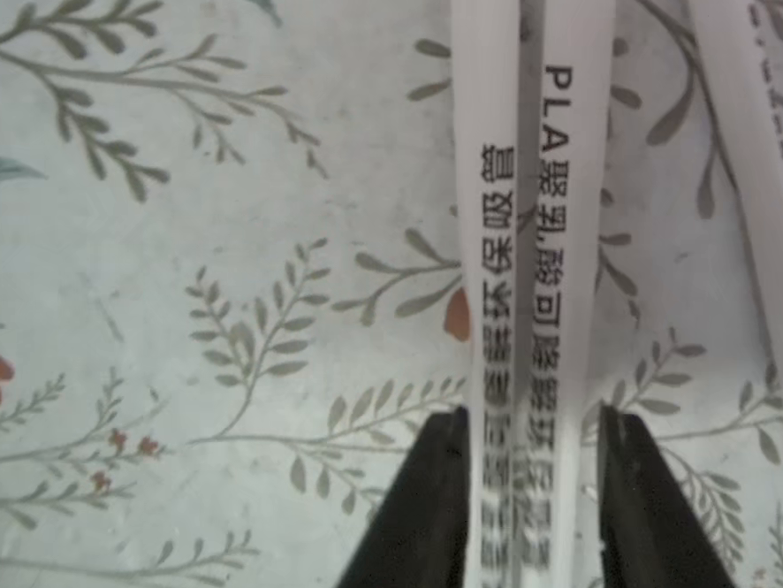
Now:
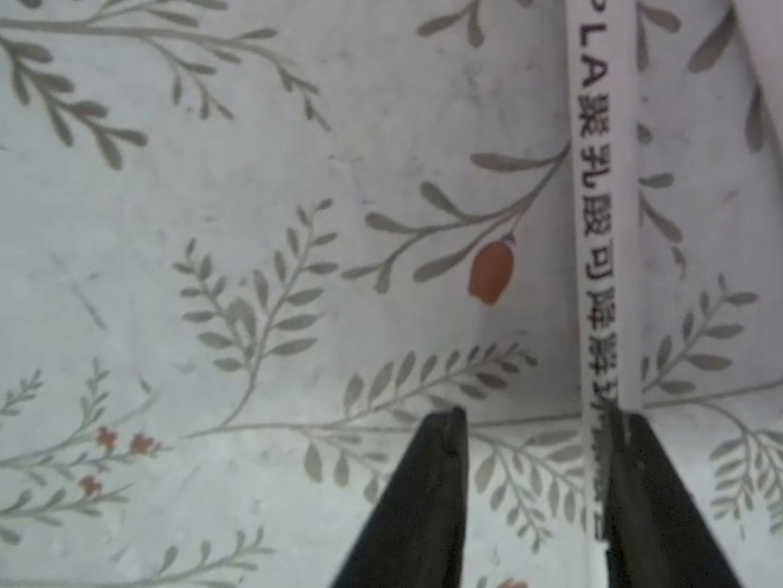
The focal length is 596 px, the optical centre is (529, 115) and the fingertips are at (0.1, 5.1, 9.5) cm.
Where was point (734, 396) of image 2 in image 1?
[681, 439]
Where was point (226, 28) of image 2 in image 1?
[243, 85]
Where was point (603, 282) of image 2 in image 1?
[548, 328]
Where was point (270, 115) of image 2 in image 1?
[277, 162]
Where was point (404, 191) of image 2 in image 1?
[390, 235]
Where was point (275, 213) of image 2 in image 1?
[276, 248]
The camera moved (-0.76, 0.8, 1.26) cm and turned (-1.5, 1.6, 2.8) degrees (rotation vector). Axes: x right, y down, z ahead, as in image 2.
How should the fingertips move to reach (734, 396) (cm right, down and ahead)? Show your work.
In image 1: (681, 439)
Lens distortion: small
With the camera's turn undone = (681, 439) rotated by (1.5, -1.6, -2.8) degrees = (676, 410)
Shift in x = 676 - 734 = -58 px
Pixels from centre = 676 - 529 = 147 px
Depth = (focal length * move right - pixels from centre * move ahead) / shift = (596 * (-0.76) - 147 * 1.26) / (-58) = (-452.96 - 185.22) / (-58) = -638.18 / (-58) = 11.0 cm
Right of the camera ≈ 3.8 cm
Down from the camera ≈ 4.9 cm
From the fingertips = (right, down, depth) - fingertips = (3.8, 4.9, 11.0) - (0.1, 5.1, 9.5) = (3.7, -0.2, 1.5) cm
Between the fingers? maybe
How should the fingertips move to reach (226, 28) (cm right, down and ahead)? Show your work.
In image 1: (243, 85)
Lens distortion: small
With the camera's turn undone = (243, 85) rotated by (1.5, -1.6, -2.8) degrees = (220, 83)
Shift in y = 83 - 28 = 55 px
Pixels from centre = 83 - 115 = -32 px
Depth = (focal length * move down - pixels from centre * move ahead) / shift = (596 * 0.8 - (-32) * 1.26) / 55 = (476.8 - (-40.32)) / 55 = 517.12 / 55 = 9.4 cm
Right of the camera = (x - centre x) * depth / focal length = (226 - 529) * 9.4 / 596 = -4.8 cm
Down from the camera = (y - centre y) * depth / focal length = (28 - 115) * 9.4 / 596 = -1.4 cm
From the fingertips = (right, down, depth) - fingertips = (-4.8, -1.4, 9.4) - (0.1, 5.1, 9.5) = (-4.9, -6.5, -0.1) cm
Between the fingers? no
